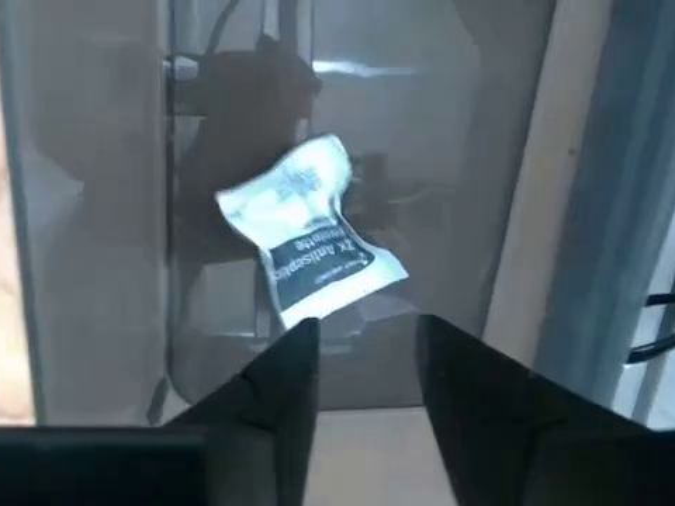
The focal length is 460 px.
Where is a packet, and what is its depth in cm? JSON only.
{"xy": [310, 252], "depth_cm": 13.8}
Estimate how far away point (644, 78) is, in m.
0.154
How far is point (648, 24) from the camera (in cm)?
14.9
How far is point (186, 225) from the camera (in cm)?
13.9
